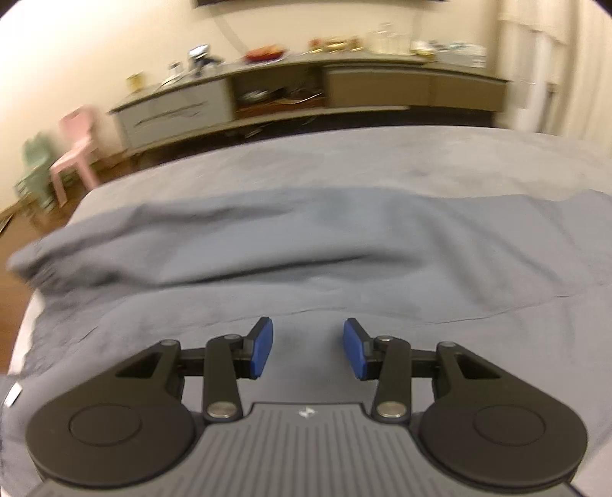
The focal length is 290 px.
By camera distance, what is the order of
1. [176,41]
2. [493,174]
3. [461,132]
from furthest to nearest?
[176,41], [461,132], [493,174]

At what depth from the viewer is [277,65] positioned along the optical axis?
1152 mm

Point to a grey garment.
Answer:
(306, 259)

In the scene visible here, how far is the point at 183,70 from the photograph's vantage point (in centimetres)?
127.3

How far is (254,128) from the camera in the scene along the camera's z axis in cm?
152.2

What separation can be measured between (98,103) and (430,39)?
2.247 metres

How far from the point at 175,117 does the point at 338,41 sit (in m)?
1.018

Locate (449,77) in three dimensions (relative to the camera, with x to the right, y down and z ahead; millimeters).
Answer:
(771, -994, 1189)

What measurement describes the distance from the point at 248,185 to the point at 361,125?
1.415m

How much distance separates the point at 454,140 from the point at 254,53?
4.306ft

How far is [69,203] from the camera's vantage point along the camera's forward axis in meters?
1.457

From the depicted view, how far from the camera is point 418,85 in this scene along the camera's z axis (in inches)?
48.58

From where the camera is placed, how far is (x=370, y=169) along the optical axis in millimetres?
357

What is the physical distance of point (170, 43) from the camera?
115.9 centimetres

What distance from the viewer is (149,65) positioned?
1229 mm

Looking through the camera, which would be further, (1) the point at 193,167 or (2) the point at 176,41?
(2) the point at 176,41

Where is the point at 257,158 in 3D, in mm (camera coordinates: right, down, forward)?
(-76, -146, 395)

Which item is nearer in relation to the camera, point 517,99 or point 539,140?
point 539,140
